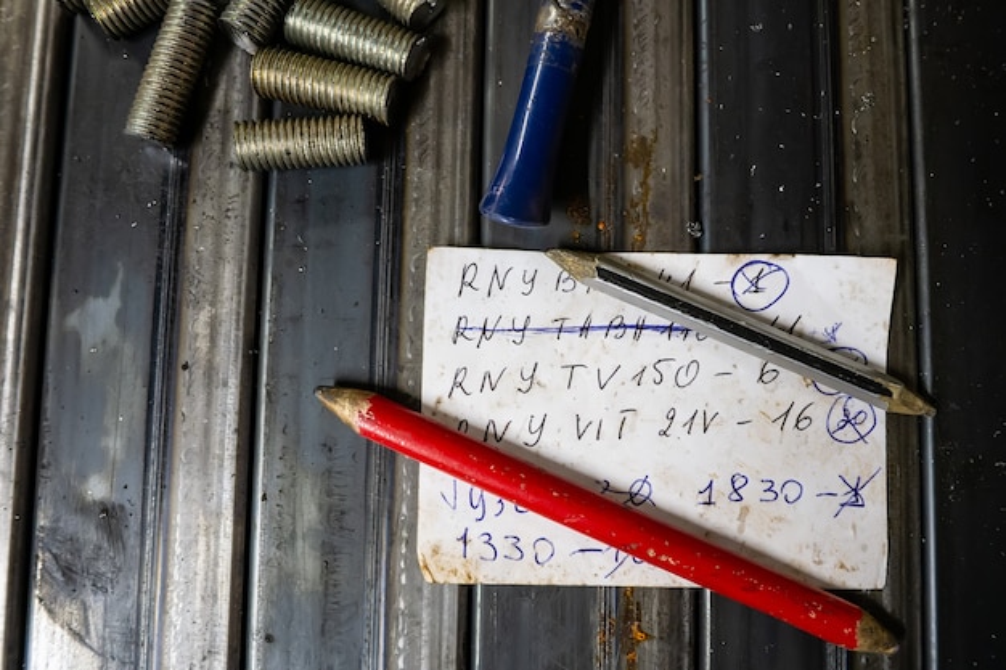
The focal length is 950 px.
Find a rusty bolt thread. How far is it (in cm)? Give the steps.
Pixel: (323, 84)
Endpoints: (251, 68), (396, 100)
Apparent size = sqrt((396 - 251)^2 + (100 - 68)^2) = 148 px
Actual size ≈ 3.4 cm
Depth = focal length * actual size / apparent size = 950 * 3.4 / 148 = 21.8 cm
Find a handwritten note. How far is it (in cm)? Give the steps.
Pixel: (656, 415)
Endpoints: (425, 402), (884, 431)
Apparent size = sqrt((884 - 425)^2 + (431 - 402)^2) = 460 px
Actual size ≈ 10.7 cm
Depth = focal length * actual size / apparent size = 950 * 10.7 / 460 = 22.1 cm
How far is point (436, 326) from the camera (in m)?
0.222
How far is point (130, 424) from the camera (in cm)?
22.1
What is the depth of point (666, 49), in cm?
22.5
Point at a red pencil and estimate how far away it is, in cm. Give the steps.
Pixel: (609, 522)
Endpoints: (315, 392), (894, 648)
Apparent size = sqrt((894 - 315)^2 + (648 - 392)^2) = 633 px
Actual size ≈ 13.9 cm
Depth = focal length * actual size / apparent size = 950 * 13.9 / 633 = 20.9 cm
